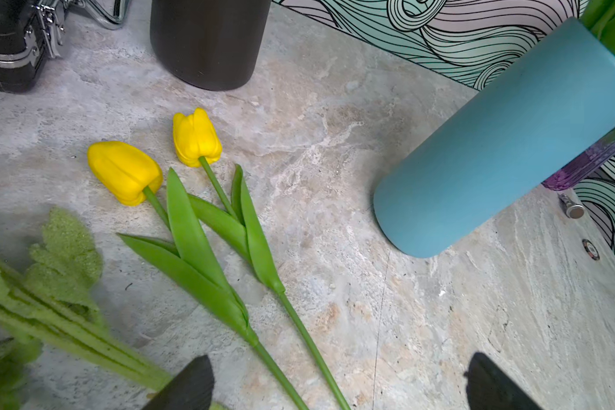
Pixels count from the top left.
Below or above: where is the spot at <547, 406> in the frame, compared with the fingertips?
below
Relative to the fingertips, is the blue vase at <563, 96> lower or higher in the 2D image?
higher
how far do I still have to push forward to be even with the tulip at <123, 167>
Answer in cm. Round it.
13
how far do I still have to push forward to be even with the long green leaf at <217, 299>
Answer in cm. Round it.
9
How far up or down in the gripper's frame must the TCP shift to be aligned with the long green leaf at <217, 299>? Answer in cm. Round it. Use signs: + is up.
-6
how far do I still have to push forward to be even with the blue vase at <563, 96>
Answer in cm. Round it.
14
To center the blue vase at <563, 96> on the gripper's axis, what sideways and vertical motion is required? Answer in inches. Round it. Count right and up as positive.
[6, 2]
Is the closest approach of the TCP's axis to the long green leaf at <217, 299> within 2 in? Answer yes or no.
no
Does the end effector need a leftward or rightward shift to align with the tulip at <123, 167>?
left
